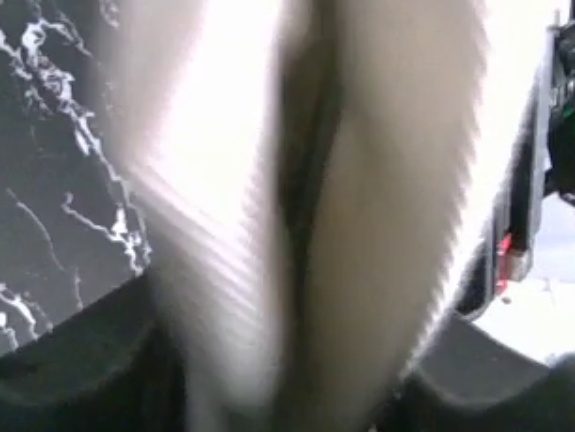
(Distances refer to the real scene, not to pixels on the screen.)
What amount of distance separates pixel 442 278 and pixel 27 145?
37.4 cm

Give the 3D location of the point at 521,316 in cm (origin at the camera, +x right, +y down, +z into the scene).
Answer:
(14.3, 6.0, 45.8)

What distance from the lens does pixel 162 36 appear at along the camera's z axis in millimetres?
53

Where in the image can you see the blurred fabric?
[406,61]

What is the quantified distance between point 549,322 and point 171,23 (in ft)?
1.47

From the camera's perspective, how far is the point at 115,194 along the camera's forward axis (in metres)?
0.45

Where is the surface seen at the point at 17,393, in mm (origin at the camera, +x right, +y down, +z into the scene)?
(-15, 10, 42)

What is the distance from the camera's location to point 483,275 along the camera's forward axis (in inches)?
8.65

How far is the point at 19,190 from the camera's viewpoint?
0.39 meters

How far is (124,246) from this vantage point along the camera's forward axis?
44.9 centimetres

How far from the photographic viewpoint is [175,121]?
5.2 cm

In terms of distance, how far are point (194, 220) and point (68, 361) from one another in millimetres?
31

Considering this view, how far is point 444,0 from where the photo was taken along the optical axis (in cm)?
5.4

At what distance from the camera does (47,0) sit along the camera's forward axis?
443 mm

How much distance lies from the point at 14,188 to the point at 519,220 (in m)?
0.27
